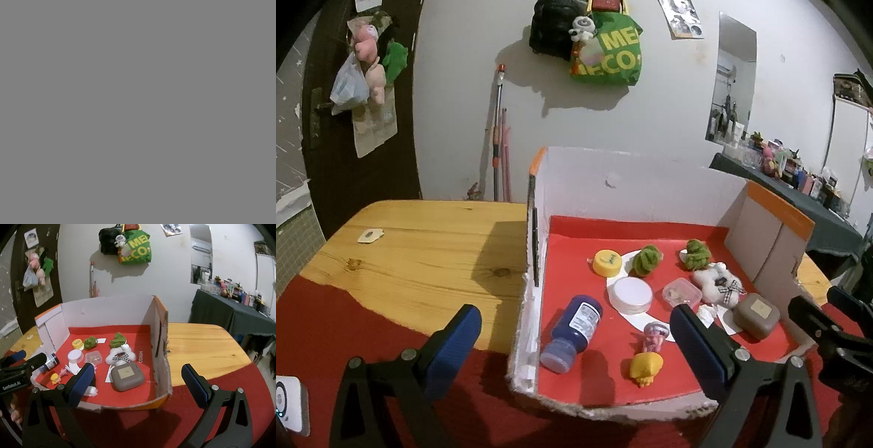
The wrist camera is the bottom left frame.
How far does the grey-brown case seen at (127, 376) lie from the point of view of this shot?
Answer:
about 14.5 cm
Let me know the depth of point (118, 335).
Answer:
about 23.8 cm
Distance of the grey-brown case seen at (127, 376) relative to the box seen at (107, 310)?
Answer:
about 17.4 cm
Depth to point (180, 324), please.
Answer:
about 33.4 cm
